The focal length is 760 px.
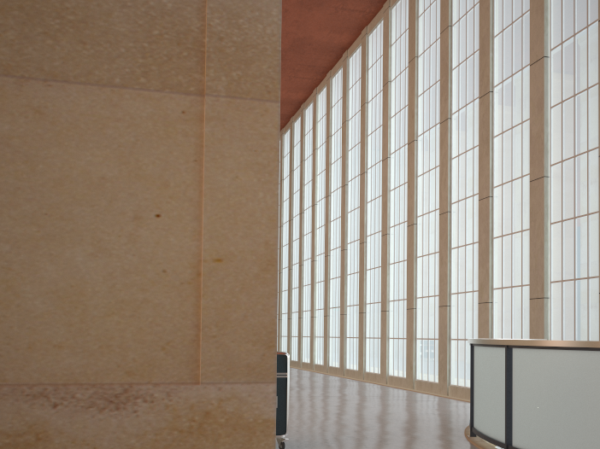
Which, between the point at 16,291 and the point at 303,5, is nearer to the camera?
the point at 16,291

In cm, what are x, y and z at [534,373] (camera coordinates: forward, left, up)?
(1013, -324, -205)

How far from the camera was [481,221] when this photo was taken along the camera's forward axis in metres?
25.3

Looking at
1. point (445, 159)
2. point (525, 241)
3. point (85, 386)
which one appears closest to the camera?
point (85, 386)

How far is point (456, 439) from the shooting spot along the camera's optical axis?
12.8m

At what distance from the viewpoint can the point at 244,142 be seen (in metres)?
5.62

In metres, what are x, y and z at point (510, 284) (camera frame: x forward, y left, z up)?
(23.35, -6.61, -1.87)

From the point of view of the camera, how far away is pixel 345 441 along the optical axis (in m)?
12.5

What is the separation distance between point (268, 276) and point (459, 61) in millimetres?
24296

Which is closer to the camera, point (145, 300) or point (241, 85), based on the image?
point (145, 300)

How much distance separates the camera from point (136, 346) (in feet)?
17.3

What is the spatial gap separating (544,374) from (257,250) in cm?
592

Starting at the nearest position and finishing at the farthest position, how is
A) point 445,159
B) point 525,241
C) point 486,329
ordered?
point 525,241, point 486,329, point 445,159

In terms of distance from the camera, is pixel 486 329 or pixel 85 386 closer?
pixel 85 386

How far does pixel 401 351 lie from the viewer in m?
32.2

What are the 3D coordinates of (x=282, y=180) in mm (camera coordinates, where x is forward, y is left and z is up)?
(57519, 1283, 3248)

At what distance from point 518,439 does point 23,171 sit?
797 cm

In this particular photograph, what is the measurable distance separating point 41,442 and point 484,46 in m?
23.7

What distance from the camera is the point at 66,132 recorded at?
537cm

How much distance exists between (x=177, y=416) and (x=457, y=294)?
22.7 m

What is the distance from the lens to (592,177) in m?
19.6

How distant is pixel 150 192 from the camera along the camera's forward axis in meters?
5.45

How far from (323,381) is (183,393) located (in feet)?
80.9
